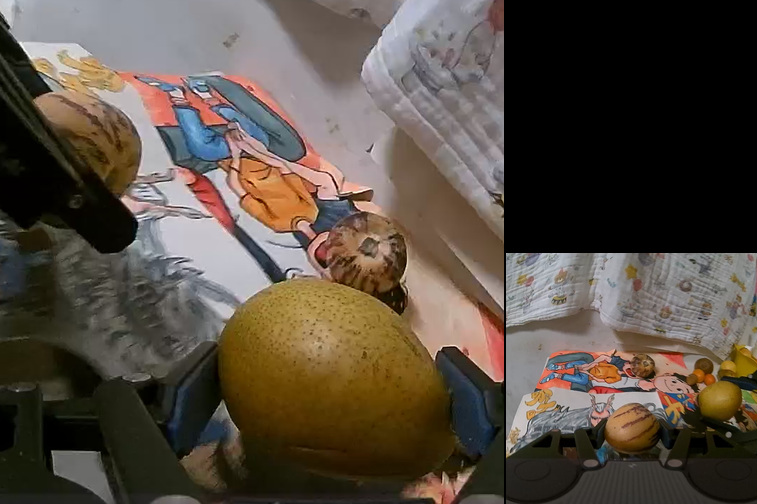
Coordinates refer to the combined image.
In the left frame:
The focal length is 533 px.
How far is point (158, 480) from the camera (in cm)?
6.1
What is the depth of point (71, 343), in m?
0.175
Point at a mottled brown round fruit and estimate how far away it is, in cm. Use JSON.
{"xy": [368, 255], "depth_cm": 31.6}
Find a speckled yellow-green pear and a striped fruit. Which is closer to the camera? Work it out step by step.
Speckled yellow-green pear: at (326, 365), depth ≈ 11.5 cm
Striped fruit: at (113, 145), depth ≈ 17.2 cm
Depths: 11.5 < 17.2
Closer: speckled yellow-green pear
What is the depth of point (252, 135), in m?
0.400
